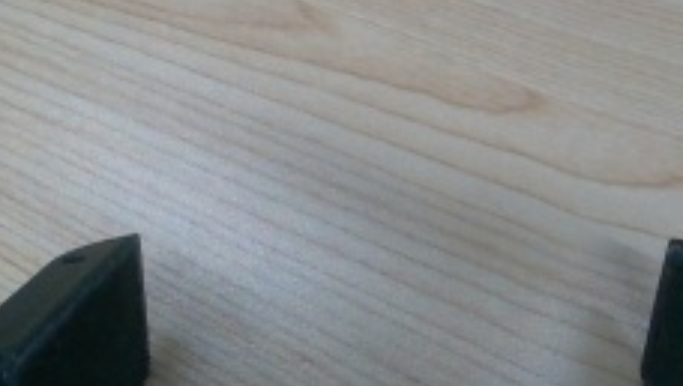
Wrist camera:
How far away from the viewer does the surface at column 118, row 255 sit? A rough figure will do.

8 centimeters.

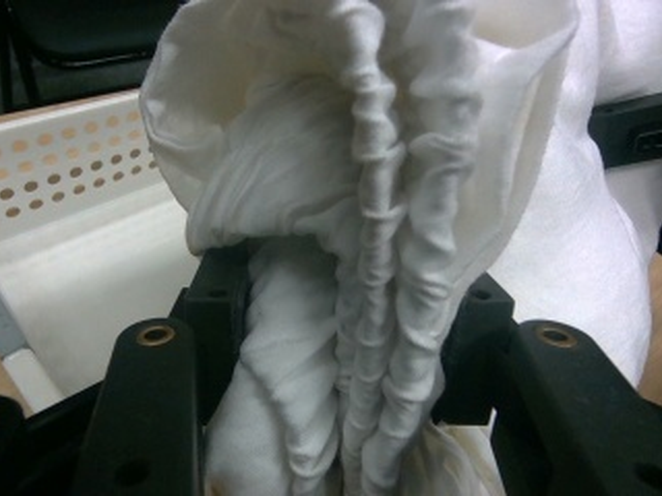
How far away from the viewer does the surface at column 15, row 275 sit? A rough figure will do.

27 centimeters.

